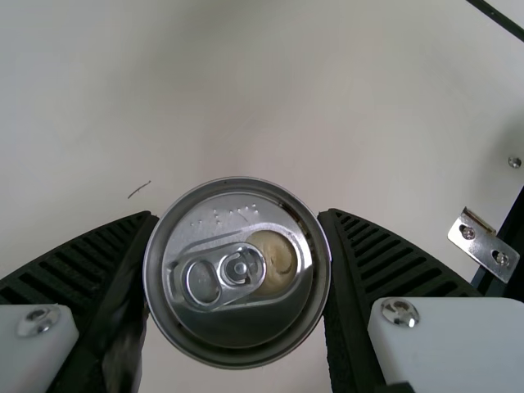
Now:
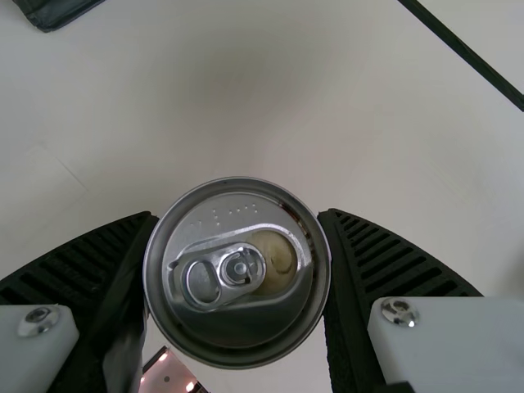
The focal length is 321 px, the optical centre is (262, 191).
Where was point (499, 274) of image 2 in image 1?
[483, 153]
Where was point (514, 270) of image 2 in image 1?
[496, 150]
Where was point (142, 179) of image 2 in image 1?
[173, 88]
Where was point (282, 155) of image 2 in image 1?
[289, 64]
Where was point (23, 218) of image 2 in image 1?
[77, 122]
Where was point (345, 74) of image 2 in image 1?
out of view
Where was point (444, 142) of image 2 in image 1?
[426, 50]
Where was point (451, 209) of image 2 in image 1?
[437, 103]
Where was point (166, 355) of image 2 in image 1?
hidden
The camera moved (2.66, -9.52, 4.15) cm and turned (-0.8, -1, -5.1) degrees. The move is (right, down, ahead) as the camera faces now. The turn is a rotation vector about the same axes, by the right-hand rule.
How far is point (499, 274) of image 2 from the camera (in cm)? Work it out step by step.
In image 1: (483, 153)
Lens distortion: small
Without the rotation = (483, 153) rotated by (0.8, 1, 5.1) degrees = (494, 168)
Disparity in y = 168 − 274 = -106 px
Pixels from centre = 168 − 191 = -23 px
Depth = (focal length × move down − pixels from centre × move ahead) / disparity = (321 × (-9.52) − (-23) × 4.15) / (-106) = (-3055.92 − (-95.45)) / (-106) = -2960.47 / (-106) = 27.9 cm
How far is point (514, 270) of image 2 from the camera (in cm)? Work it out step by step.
In image 1: (496, 150)
Lens distortion: small
Without the rotation = (496, 150) rotated by (0.8, 1, 5.1) degrees = (508, 166)
Disparity in y = 166 − 270 = -104 px
Pixels from centre = 166 − 191 = -25 px
Depth = (focal length × move down − pixels from centre × move ahead) / disparity = (321 × (-9.52) − (-25) × 4.15) / (-104) = (-3055.92 − (-103.75)) / (-104) = -2952.17 / (-104) = 28.4 cm
